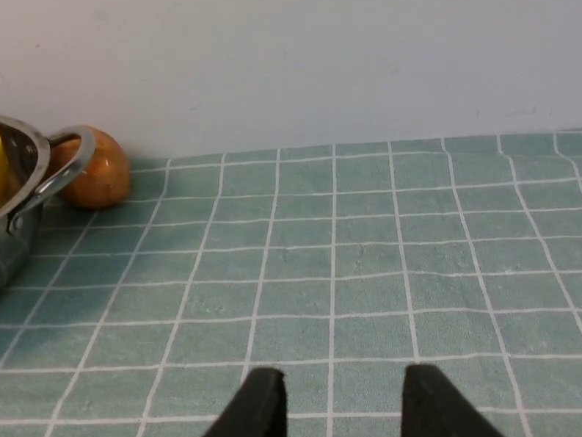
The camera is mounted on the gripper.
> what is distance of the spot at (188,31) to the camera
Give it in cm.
55.0 centimetres
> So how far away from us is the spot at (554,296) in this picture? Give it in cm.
39.4 centimetres
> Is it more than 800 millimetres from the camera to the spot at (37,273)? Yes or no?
No
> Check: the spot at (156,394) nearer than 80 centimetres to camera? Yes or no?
Yes
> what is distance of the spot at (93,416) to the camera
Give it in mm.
349 millimetres
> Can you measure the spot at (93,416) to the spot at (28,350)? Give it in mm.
78 millimetres
